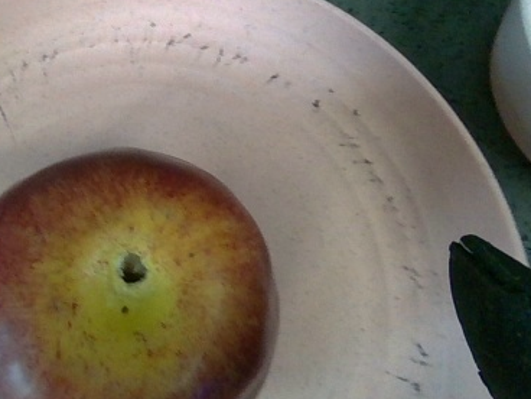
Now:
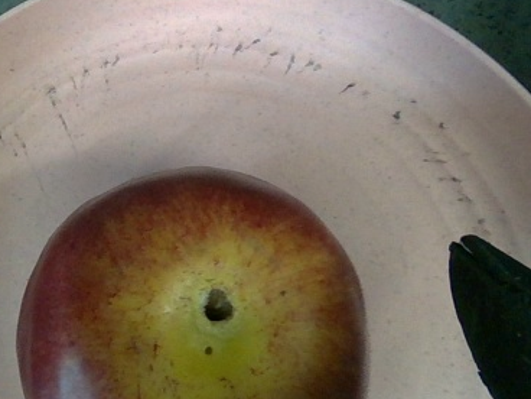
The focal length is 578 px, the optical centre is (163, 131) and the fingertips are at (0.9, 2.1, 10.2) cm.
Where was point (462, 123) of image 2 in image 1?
[374, 110]
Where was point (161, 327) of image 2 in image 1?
[80, 288]
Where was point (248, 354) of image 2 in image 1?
[160, 311]
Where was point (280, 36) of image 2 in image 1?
[210, 31]
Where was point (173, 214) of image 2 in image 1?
[93, 186]
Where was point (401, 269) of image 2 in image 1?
[319, 245]
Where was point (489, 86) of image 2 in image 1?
[396, 75]
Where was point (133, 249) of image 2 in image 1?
[55, 219]
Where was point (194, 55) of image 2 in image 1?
[128, 49]
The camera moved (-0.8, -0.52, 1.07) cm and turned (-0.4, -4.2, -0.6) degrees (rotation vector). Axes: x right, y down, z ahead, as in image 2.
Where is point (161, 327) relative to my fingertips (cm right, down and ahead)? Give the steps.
Same point in image 1: (80, 288)
Lens distortion: small
Corrected for the turn = (80, 288) rotated by (0.4, 4.2, 0.6) degrees = (121, 282)
Parallax in y = 282 - 327 = -45 px
Pixels from centre = 282 - 131 = 151 px
Depth = (focal length * move down - pixels from centre * move ahead) / parallax = (578 * (-0.52) - 151 * 1.07) / (-45) = (-300.56 - 161.57) / (-45) = -462.13 / (-45) = 10.3 cm
Right of the camera = (x - centre x) * depth / focal length = (161 - 163) * 10.3 / 578 = 0.0 cm
Down from the camera = (y - centre y) * depth / focal length = (327 - 131) * 10.3 / 578 = 3.5 cm
From the fingertips = (right, down, depth) - fingertips = (0.0, 3.5, 10.3) - (0.9, 2.1, 10.2) = (-0.9, 1.4, 0.1) cm
Between the fingers? maybe
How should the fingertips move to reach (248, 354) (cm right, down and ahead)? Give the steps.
Same point in image 1: (160, 311)
Lens distortion: small
Corrected for the turn = (160, 311) rotated by (0.4, 4.2, 0.6) degrees = (201, 307)
Parallax in x = 201 - 248 = -47 px
Pixels from centre = 201 - 163 = 38 px
Depth = (focal length * move right - pixels from centre * move ahead) / parallax = (578 * (-0.8) - 38 * 1.07) / (-47) = (-462.4 - 40.66) / (-47) = -503.06 / (-47) = 10.7 cm
Right of the camera = (x - centre x) * depth / focal length = (248 - 163) * 10.7 / 578 = 1.6 cm
Down from the camera = (y - centre y) * depth / focal length = (354 - 131) * 10.7 / 578 = 4.1 cm
From the fingertips = (right, down, depth) - fingertips = (1.6, 4.1, 10.7) - (0.9, 2.1, 10.2) = (0.7, 2.0, 0.5) cm
Between the fingers? no
